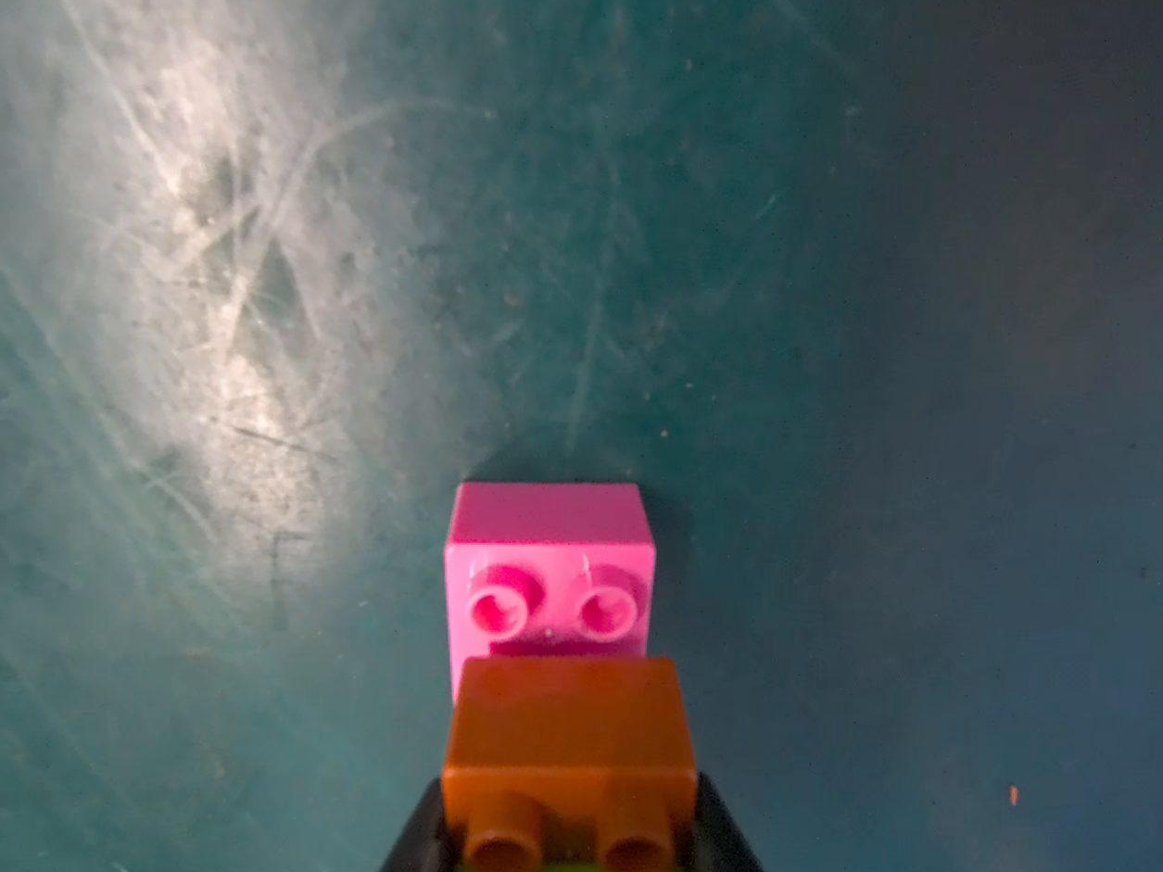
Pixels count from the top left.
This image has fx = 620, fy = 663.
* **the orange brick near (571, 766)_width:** 3.1 centimeters
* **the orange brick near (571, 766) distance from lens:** 7.6 centimeters
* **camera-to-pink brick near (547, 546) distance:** 9.1 centimeters
